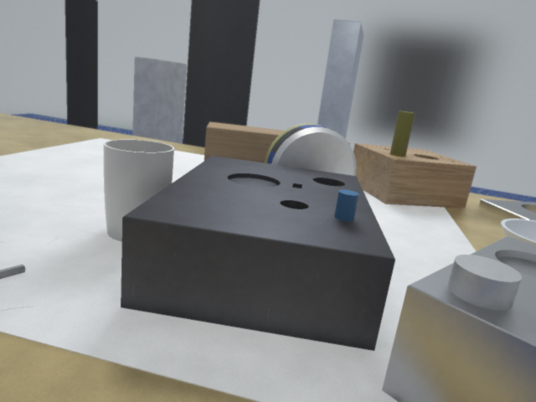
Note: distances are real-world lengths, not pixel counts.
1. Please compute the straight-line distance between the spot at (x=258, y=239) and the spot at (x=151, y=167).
117 millimetres
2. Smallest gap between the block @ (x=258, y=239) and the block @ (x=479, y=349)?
17 millimetres
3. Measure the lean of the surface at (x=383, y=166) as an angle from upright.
0 degrees
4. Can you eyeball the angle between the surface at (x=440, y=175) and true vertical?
0 degrees
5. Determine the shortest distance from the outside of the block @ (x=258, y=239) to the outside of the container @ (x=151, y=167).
10 millimetres
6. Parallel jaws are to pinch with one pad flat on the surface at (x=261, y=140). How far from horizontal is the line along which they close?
0 degrees
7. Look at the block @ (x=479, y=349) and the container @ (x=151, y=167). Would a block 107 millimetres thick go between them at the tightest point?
Yep
